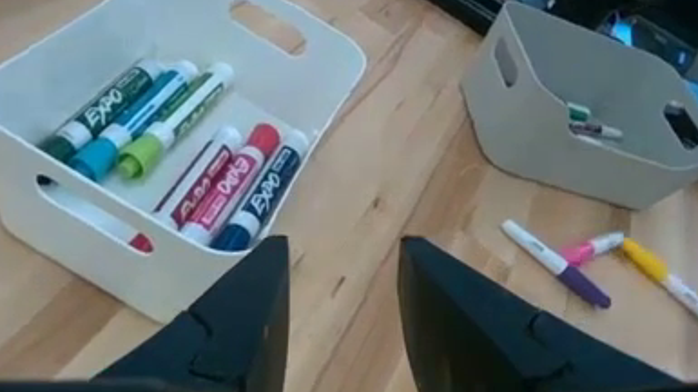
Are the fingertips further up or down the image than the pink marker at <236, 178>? down
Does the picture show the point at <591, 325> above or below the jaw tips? below
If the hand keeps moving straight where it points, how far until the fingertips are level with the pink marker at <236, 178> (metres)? 0.223 metres
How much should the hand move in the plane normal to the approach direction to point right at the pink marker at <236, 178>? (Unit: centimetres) left: 4.5 centimetres, then down: 7.0 centimetres
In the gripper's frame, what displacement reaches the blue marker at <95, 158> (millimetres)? left: 118 millimetres, then down: 50 millimetres, then forward: 201 millimetres
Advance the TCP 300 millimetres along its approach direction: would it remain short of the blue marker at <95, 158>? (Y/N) N
